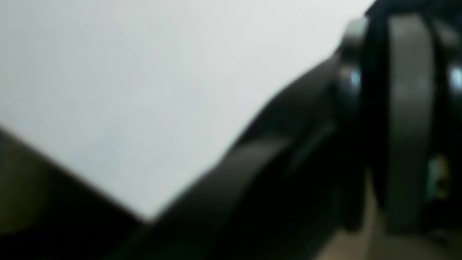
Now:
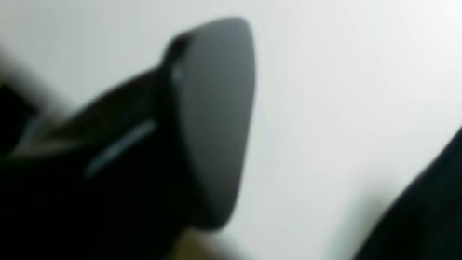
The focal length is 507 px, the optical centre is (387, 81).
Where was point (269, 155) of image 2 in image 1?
[179, 95]
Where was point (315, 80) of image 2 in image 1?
out of view
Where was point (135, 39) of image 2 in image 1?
out of view
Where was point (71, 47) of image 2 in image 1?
out of view
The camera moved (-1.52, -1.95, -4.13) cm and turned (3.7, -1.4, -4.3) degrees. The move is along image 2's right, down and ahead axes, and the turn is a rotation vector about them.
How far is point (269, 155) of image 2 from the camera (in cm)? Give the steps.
Match in image 1: (179, 95)
Lens distortion: small
Without the rotation = (179, 95) rotated by (-3.7, 1.4, 4.3) degrees = (191, 112)
Shift in x = 191 - 269 = -78 px
Pixels from centre = 191 - 387 = -196 px
Depth = (focal length * move right - pixels from centre * move ahead) / shift = (507 * (-1.52) - (-196) * (-4.13)) / (-78) = (-770.64 - 809.48) / (-78) = -1580.12 / (-78) = 20.3 cm
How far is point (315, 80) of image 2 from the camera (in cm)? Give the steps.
Match in image 1: out of view, so can't triangulate
Depth by eye ~ 20.7 cm
